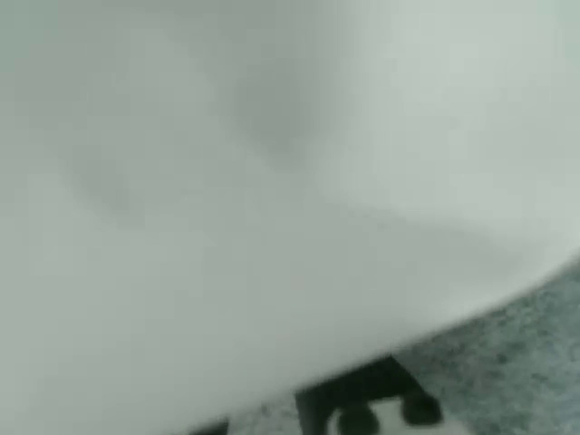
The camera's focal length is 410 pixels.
1. Need to know the nearer one: point (326, 109) or point (460, 327).
1) point (460, 327)
2) point (326, 109)
2) point (326, 109)
2. Need to know the nearer one: point (408, 33) or point (478, 414).
1) point (478, 414)
2) point (408, 33)
2) point (408, 33)
3. Need to know the nearer one: point (492, 310) or point (236, 22).
1) point (236, 22)
2) point (492, 310)
1) point (236, 22)
